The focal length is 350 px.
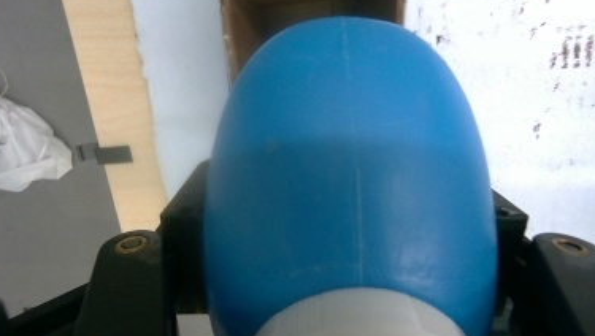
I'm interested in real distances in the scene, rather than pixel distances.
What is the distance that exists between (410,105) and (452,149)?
13 mm

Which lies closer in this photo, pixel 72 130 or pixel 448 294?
pixel 448 294

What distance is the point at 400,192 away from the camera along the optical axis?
0.065 m

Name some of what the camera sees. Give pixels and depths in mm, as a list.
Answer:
- bottle (345, 192): 64 mm

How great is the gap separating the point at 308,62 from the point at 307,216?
0.110 feet

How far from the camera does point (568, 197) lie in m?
0.391

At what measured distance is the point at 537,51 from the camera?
341 mm

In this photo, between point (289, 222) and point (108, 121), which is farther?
point (108, 121)

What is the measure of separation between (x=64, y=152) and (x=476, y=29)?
3.692 ft

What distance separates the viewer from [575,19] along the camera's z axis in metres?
0.330

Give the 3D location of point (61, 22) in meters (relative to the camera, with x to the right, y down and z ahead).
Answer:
(-0.633, -0.389, 0.905)

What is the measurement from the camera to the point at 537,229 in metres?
0.405

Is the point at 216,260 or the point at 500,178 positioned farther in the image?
the point at 500,178

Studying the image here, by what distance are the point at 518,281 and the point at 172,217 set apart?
0.259 feet

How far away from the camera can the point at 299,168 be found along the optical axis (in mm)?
67

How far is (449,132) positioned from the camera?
0.072 m

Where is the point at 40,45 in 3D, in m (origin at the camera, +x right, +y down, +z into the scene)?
(-0.700, -0.335, 0.919)

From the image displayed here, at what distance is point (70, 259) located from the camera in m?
1.196
